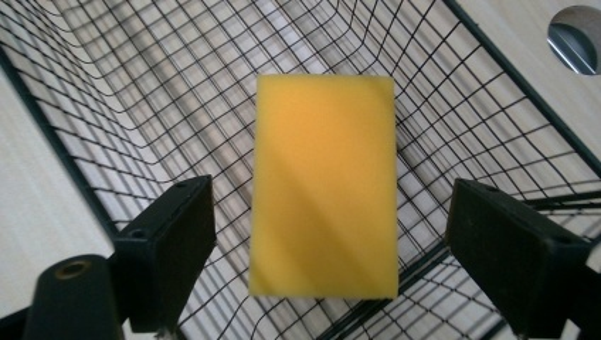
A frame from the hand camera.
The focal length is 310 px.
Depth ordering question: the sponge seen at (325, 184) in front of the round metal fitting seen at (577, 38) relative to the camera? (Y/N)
Y.
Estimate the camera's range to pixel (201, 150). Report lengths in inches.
7.2in.
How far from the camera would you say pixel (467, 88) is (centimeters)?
19.2cm.
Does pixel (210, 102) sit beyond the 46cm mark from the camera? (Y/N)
N.
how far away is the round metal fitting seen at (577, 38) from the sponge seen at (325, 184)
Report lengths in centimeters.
22.9cm.
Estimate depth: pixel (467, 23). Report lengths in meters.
0.119m.
